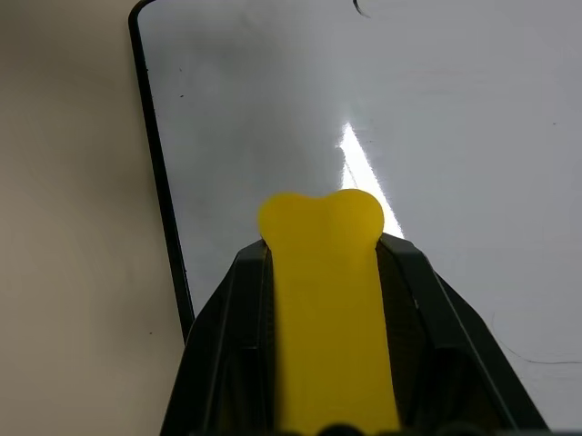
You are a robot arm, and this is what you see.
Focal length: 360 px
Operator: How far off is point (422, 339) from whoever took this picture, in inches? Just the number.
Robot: 2.5
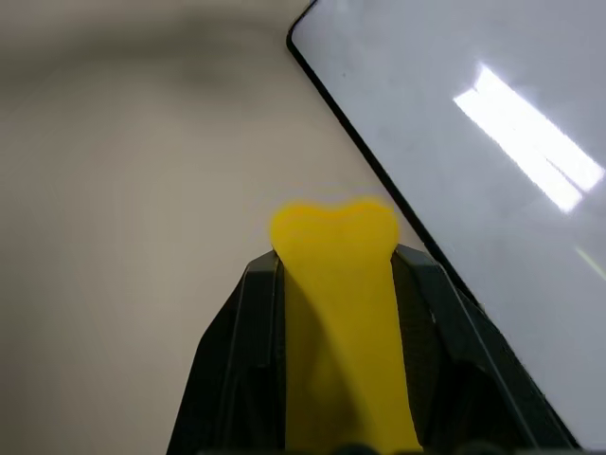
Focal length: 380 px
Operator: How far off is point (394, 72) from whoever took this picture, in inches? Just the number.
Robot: 7.6
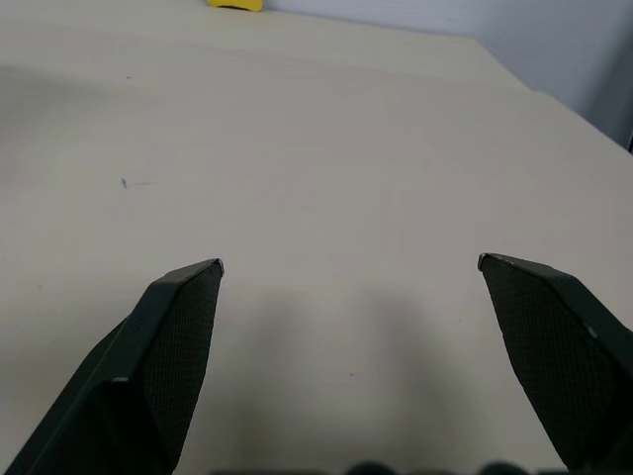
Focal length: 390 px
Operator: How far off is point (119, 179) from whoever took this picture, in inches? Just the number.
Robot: 7.5
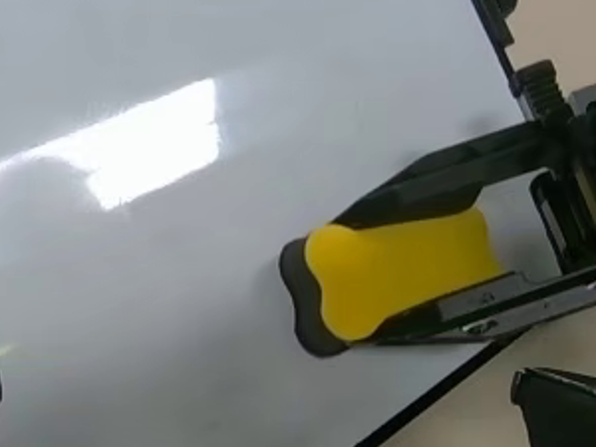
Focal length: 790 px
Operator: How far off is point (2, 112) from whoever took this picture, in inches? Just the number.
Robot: 7.5
